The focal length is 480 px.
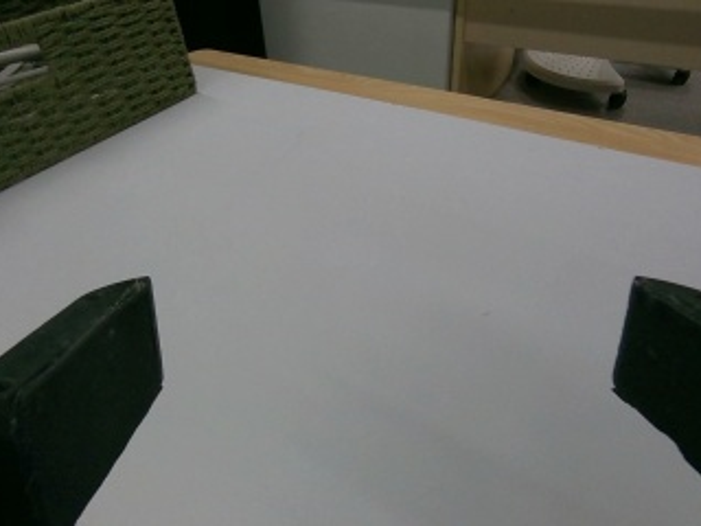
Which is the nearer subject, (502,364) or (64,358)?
(64,358)

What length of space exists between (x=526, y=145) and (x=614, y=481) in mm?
288

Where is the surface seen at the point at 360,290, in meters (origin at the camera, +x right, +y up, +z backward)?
(0.006, -0.017, -0.299)

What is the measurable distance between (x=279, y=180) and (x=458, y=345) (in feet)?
0.696

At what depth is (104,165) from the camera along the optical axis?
1.442ft

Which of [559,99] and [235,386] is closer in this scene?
[235,386]

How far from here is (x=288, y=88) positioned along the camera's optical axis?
0.542 m

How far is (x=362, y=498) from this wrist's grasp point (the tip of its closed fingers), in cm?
13.3

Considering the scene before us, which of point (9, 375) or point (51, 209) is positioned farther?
point (51, 209)

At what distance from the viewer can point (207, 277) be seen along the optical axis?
316 mm

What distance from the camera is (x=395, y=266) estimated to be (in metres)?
0.312

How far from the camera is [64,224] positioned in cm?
37.2

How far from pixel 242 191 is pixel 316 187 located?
6.2 cm

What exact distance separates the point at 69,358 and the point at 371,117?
1.445 feet

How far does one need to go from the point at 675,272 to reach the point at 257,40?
1.525 m

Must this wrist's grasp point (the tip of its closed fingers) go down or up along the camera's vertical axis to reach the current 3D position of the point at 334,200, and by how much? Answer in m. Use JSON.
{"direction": "up", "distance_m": 0.055}

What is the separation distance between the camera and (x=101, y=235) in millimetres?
359

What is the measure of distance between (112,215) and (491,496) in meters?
0.335

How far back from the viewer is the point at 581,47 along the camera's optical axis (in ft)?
4.161

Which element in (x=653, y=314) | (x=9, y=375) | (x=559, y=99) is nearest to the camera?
(x=9, y=375)

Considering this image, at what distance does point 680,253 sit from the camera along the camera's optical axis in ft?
0.997

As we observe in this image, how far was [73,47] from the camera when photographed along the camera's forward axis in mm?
425

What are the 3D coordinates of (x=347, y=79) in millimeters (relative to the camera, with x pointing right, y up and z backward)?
(-4, 227, -591)

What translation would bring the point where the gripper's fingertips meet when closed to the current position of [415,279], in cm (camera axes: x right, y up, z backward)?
(3.4, -0.4, -19.0)

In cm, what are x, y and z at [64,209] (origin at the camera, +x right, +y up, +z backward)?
(-23.7, 4.5, -39.0)

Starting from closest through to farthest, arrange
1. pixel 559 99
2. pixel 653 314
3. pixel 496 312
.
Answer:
1. pixel 653 314
2. pixel 496 312
3. pixel 559 99

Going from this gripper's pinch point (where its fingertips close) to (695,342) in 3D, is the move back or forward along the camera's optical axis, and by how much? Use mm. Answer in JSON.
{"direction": "back", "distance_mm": 38}
